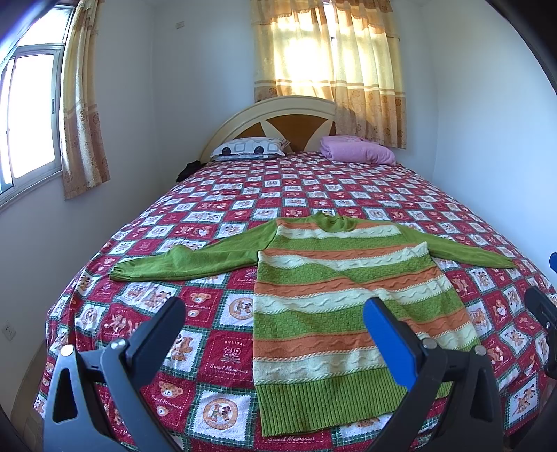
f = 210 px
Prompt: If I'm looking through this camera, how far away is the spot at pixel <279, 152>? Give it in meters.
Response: Depth: 1.505 m.

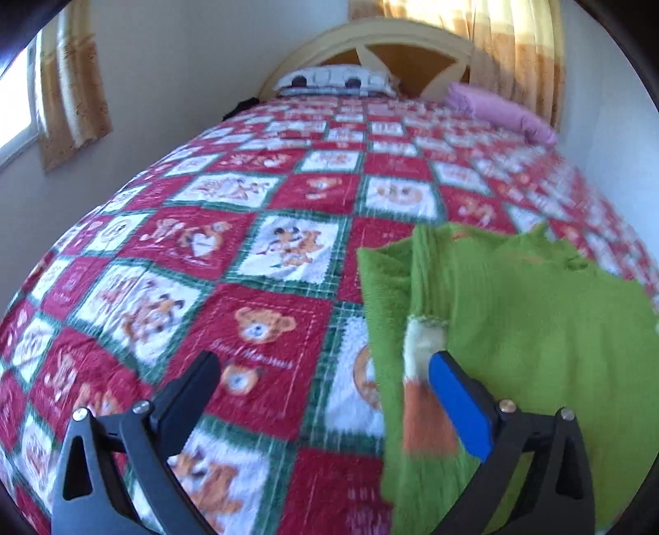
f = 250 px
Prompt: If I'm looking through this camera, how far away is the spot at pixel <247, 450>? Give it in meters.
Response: Depth: 0.104 m.

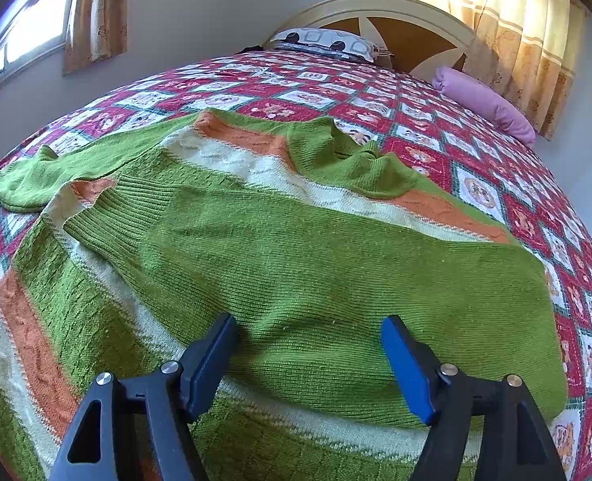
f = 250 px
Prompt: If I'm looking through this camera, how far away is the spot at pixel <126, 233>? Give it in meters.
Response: Depth: 0.129 m.

